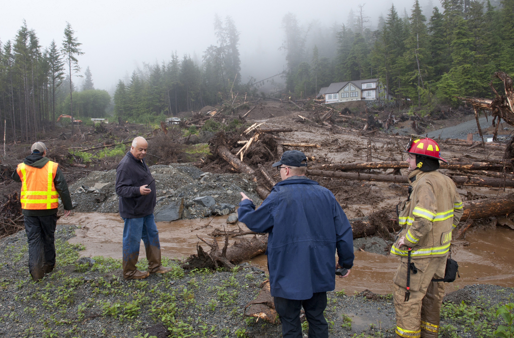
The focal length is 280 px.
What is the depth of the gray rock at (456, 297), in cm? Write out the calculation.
Edges: (442, 300), (470, 295)
Actual size ≈ 36.9 cm
Size in pixels = √((470 − 442)² + (300 − 295)²) = 28 px
Depth = focal length × actual size ÷ size in pixels = 280 × 36.9 ÷ 28 = 369.0 cm
